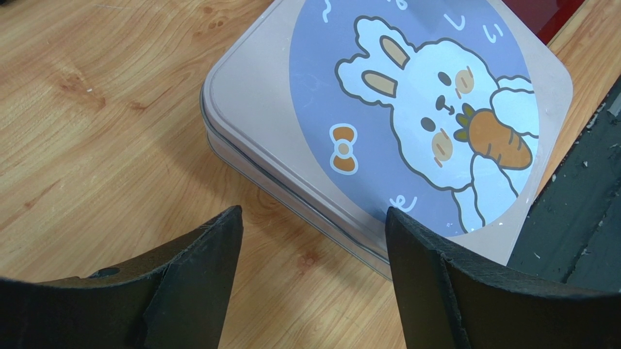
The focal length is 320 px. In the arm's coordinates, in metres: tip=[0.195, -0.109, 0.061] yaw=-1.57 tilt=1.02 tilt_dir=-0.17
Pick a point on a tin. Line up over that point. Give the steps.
Tin: pixel (408, 109)
Going straight down, the gripper lands at: (307, 217)
Offset right in the image ≈ 0.051 m
Offset up in the image ≈ 0.057 m
Image right, in the arm's axes = (cos(yaw), sin(yaw)) = (cos(-1.57), sin(-1.57)) = (0.001, -1.000)
Image up, in the arm's axes = (-sin(yaw), cos(yaw)) = (1.000, 0.001)
Move = offset right * image right + offset up * image up = 0.051 * (0.001, -1.000) + 0.057 * (1.000, 0.001) = (0.057, -0.051) m
Goal = tip + move = (0.195, -0.109) + (0.057, -0.051) = (0.252, -0.160) m
Length of the move = sqrt(0.057^2 + (-0.051)^2) = 0.076 m
Lined up before the move (within 0.02 m)? 0.076 >= 0.02, so no
